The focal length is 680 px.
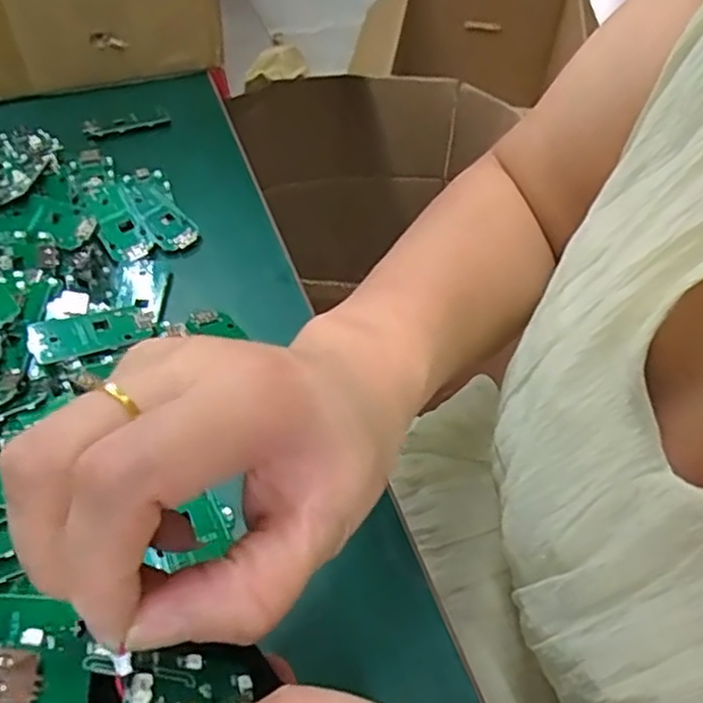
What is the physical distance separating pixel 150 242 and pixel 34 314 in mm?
93

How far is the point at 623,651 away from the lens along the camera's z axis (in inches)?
6.87

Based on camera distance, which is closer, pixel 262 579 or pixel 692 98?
pixel 262 579

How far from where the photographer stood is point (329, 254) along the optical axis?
1083 millimetres

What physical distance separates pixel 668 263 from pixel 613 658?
10.4 cm

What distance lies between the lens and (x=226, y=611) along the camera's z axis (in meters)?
0.148

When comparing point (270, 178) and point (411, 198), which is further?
point (411, 198)

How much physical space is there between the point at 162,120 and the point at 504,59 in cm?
151.3

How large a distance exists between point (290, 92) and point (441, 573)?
2.388 feet

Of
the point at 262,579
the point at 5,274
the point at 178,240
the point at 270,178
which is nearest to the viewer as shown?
the point at 262,579

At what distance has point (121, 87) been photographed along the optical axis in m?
0.561

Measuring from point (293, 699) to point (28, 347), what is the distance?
0.271 metres

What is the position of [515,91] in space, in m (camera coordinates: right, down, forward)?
(0.437, -0.695, 1.852)

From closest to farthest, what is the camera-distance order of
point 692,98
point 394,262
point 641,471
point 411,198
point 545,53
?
point 641,471, point 692,98, point 394,262, point 411,198, point 545,53

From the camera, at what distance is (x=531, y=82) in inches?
72.78

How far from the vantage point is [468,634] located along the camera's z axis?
0.309 meters

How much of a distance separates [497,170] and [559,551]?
0.204 m

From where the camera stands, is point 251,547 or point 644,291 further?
point 644,291

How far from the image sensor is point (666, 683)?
0.164m

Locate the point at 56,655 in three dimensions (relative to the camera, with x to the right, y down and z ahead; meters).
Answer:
(-0.065, 0.067, 0.145)

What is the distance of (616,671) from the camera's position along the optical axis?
177 mm

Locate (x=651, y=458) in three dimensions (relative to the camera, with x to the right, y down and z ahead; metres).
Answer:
(0.076, 0.027, 0.174)

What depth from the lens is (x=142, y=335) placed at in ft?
1.200
